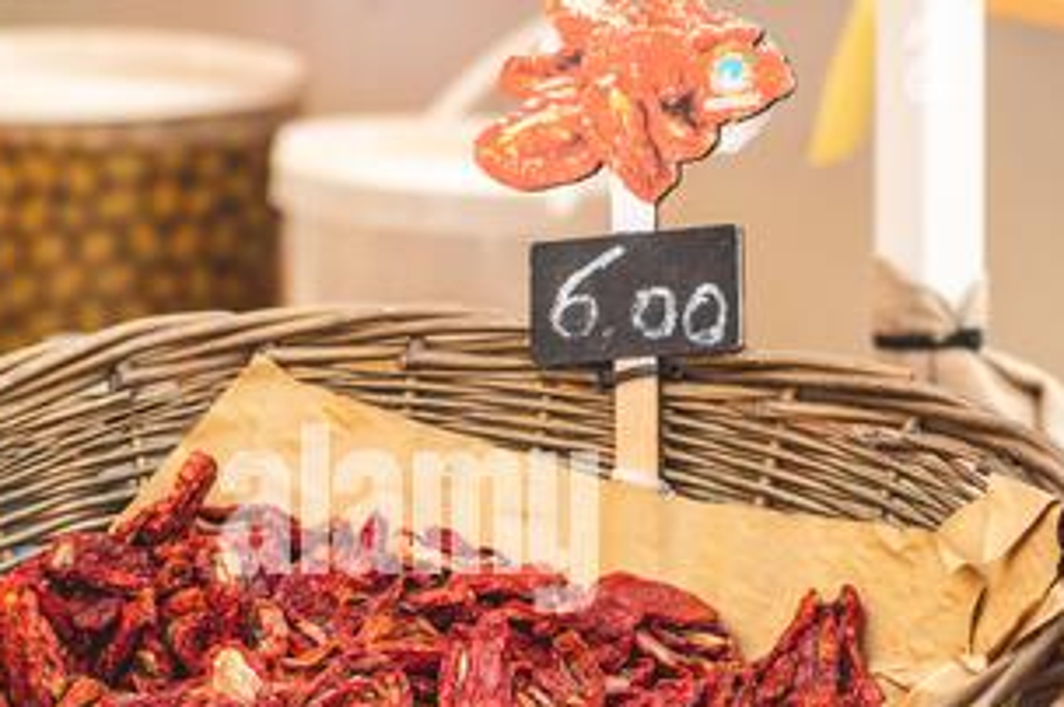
How long does the black price tag @ (635, 295) measure from end to end?
A. 0.03 m
B. 0.05 m
C. 0.09 m
C
From where this photo was taken, how far away is the brown paper @ (652, 530)?
A. 2.00 m
B. 2.81 m
C. 3.95 m
D. 5.55 m
A
